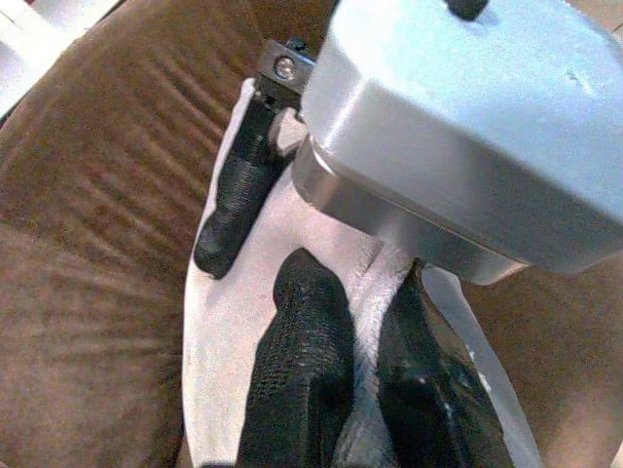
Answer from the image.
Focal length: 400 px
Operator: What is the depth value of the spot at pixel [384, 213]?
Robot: Around 5.9cm
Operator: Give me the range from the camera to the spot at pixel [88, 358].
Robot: Around 52.0cm
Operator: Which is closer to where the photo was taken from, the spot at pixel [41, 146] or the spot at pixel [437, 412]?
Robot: The spot at pixel [437, 412]
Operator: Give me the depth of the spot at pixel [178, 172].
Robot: Around 56.1cm
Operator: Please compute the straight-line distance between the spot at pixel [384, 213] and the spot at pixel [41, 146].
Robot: Around 60.5cm
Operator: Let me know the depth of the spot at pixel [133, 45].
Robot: Around 52.2cm
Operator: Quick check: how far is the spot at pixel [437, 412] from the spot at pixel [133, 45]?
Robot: Around 59.8cm
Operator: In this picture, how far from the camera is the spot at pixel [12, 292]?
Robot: Around 49.6cm
